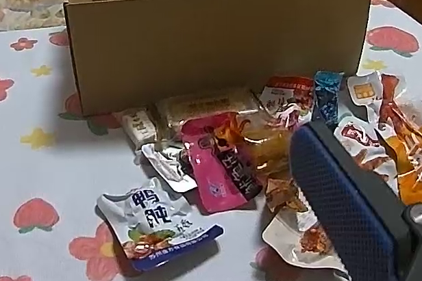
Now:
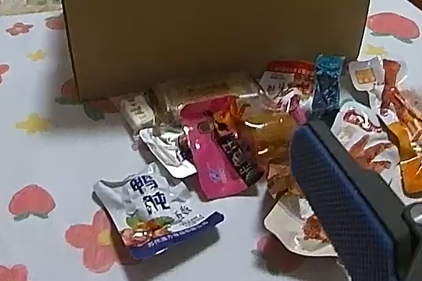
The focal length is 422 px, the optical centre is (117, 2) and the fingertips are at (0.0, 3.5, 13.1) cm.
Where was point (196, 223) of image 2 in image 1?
[197, 236]
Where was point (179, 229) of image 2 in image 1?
[179, 242]
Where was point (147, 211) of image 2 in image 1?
[149, 224]
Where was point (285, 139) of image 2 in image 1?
[284, 153]
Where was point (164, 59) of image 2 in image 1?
[166, 74]
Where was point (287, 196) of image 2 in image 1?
[285, 210]
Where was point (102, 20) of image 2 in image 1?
[106, 36]
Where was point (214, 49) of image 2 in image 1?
[215, 65]
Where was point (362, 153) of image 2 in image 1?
[360, 167]
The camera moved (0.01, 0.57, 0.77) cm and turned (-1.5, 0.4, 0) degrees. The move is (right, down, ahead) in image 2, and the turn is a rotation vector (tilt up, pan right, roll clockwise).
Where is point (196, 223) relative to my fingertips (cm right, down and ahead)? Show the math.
Same point in image 1: (197, 236)
Lens distortion: too large to triangulate
Depth ≈ 24.7 cm
Right of the camera ≈ 5.3 cm
Down from the camera ≈ 14.6 cm
Offset = (right, down, depth) - fingertips = (5.3, 14.6, 24.7) - (0.0, 3.5, 13.1) = (5.3, 11.1, 11.6) cm
Between the fingers? no
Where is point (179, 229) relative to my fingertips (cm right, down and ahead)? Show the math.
Same point in image 1: (179, 242)
Lens distortion: too large to triangulate
Depth ≈ 24.3 cm
Right of the camera ≈ 4.0 cm
Down from the camera ≈ 14.8 cm
Offset = (right, down, depth) - fingertips = (4.0, 14.8, 24.3) - (0.0, 3.5, 13.1) = (4.0, 11.3, 11.2) cm
Between the fingers? no
